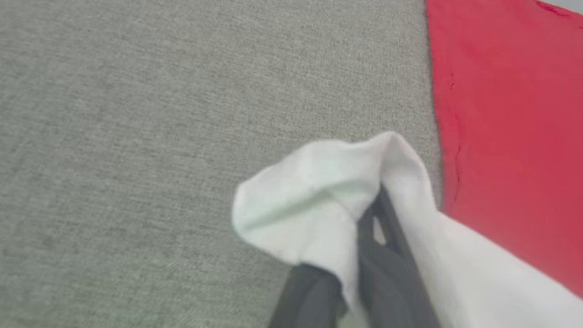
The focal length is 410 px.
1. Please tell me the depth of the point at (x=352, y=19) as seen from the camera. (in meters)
0.242
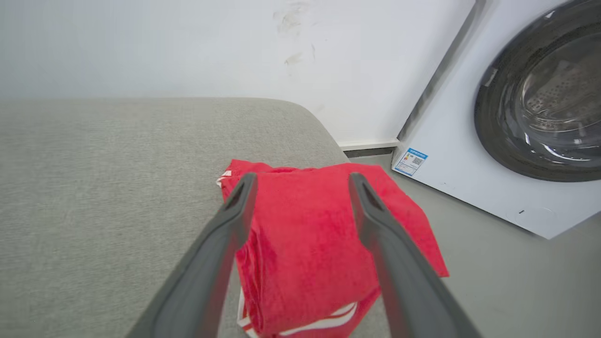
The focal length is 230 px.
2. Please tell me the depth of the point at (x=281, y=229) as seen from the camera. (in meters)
0.181
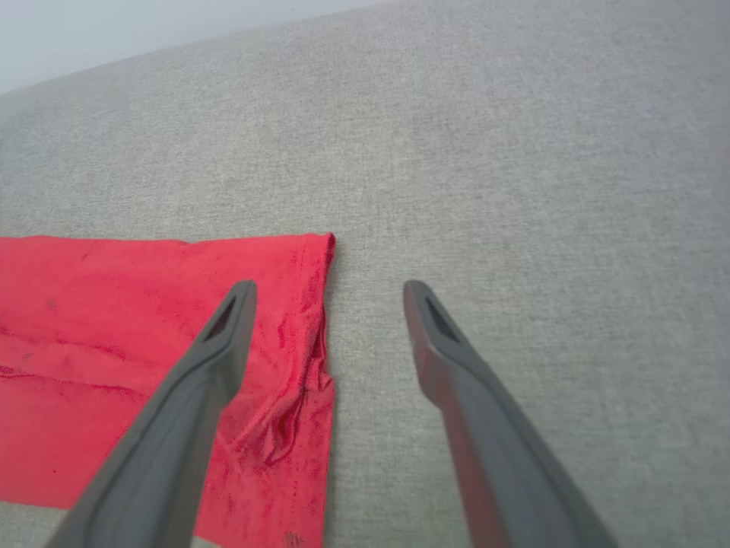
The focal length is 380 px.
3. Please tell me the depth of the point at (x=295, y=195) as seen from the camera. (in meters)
0.221
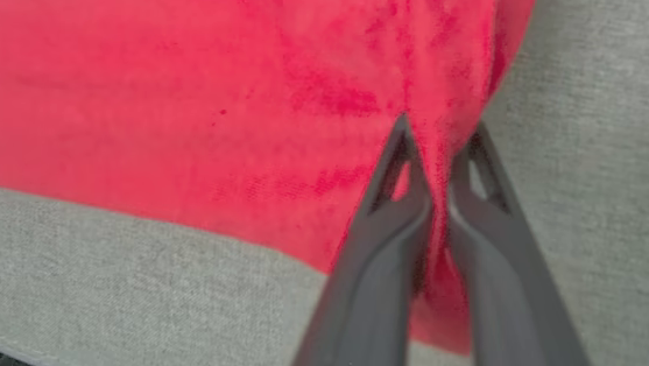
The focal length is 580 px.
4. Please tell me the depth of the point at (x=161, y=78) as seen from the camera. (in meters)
0.183
